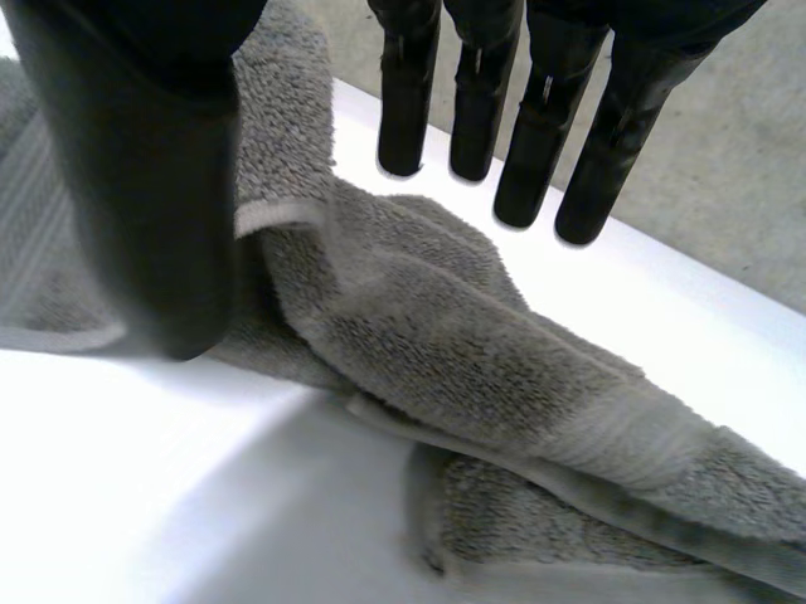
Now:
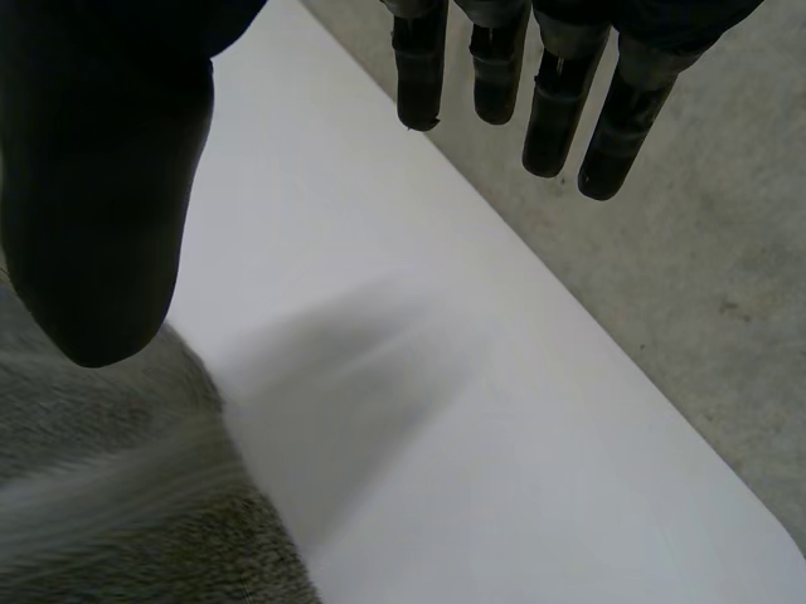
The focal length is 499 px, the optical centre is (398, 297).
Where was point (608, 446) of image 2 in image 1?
[758, 350]
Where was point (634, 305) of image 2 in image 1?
[725, 235]
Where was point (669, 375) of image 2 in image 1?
[778, 284]
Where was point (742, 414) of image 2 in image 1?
out of view
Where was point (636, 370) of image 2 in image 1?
[747, 289]
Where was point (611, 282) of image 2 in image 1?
[698, 223]
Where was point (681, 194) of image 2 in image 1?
[737, 131]
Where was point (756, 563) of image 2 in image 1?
out of view
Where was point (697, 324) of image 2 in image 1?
[788, 232]
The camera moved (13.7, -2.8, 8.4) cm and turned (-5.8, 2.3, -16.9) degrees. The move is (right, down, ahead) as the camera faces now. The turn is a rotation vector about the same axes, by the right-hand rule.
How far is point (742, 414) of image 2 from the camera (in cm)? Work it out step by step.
Match in image 1: out of view, so can't triangulate
Depth: about 49.1 cm
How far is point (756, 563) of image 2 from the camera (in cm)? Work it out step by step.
Match in image 1: out of view, so can't triangulate
Depth: about 44.2 cm
